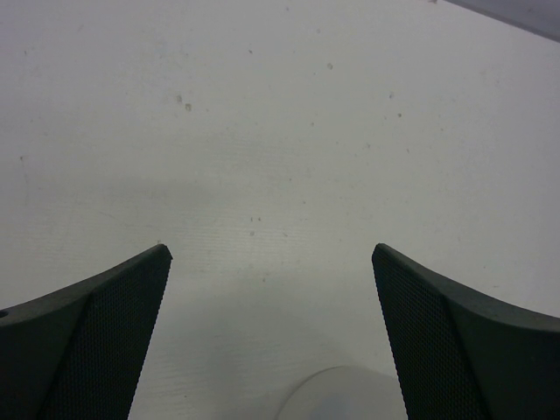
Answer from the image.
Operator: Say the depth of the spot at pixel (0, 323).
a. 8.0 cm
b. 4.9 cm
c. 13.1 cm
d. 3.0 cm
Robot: a
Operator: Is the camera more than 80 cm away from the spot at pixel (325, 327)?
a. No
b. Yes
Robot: a
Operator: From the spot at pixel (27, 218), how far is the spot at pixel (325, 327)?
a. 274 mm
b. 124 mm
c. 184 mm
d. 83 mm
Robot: a
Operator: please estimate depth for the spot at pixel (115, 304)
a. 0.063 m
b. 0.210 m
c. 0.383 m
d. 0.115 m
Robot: d
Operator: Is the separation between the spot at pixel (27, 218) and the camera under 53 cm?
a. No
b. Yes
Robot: b
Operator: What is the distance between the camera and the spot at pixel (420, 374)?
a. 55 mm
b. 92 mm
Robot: b
